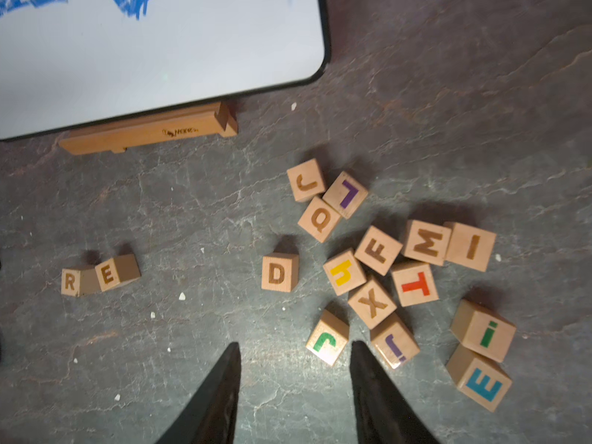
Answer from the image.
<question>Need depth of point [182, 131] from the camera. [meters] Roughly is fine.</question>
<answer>About 0.24 meters.</answer>
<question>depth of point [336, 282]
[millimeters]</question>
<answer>About 225 millimeters.</answer>
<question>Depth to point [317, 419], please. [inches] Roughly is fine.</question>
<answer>About 10 inches.</answer>
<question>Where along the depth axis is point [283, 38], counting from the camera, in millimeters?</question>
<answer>About 179 millimeters.</answer>
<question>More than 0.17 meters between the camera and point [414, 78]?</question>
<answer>Yes.</answer>
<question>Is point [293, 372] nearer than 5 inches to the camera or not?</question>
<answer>No.</answer>
